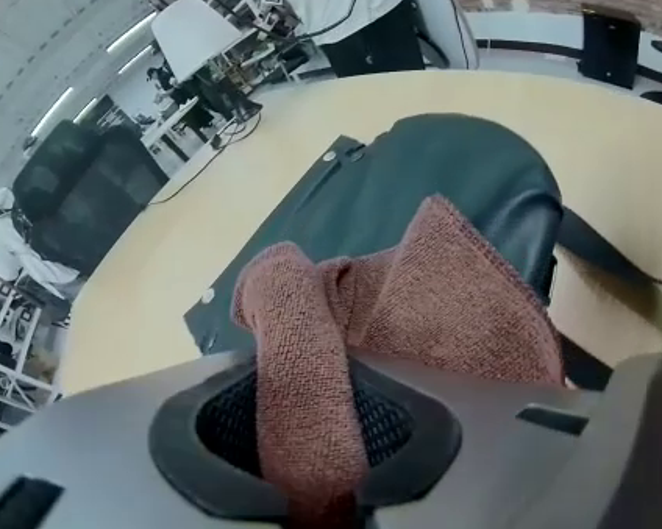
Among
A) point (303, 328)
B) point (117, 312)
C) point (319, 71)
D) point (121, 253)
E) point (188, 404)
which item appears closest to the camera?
point (188, 404)

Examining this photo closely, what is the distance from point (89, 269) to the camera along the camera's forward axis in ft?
1.83

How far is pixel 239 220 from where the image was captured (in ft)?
1.01

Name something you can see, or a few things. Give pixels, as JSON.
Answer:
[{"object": "backpack", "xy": [461, 166]}, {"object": "cloth", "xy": [347, 317]}]

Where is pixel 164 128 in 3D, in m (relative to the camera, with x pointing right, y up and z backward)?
(-1.654, 1.342, -1.759)

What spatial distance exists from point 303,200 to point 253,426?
0.21 metres

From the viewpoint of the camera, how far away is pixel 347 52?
0.54m

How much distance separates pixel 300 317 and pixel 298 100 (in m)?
0.55

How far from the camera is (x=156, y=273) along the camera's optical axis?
0.34m

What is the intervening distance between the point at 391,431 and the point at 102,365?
1.537 ft

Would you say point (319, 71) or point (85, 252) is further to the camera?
point (319, 71)

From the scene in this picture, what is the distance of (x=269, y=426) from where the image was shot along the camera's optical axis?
79 millimetres

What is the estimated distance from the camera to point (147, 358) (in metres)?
0.25

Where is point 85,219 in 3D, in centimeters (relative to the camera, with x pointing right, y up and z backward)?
(-79.1, 12.0, -51.3)

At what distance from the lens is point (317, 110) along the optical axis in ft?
1.29

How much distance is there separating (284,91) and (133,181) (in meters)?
0.58

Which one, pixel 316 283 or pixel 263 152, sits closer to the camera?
pixel 316 283

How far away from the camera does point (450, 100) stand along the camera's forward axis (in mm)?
254
